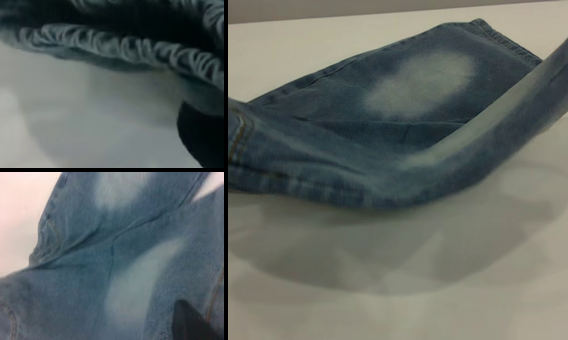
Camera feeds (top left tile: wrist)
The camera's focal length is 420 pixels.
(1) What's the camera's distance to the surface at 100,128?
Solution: approximately 32.0 cm
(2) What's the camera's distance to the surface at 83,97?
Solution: approximately 30.4 cm
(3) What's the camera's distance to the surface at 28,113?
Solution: approximately 28.7 cm
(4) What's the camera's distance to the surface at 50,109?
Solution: approximately 29.4 cm
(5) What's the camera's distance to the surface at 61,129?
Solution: approximately 30.3 cm
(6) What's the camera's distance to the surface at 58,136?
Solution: approximately 30.3 cm
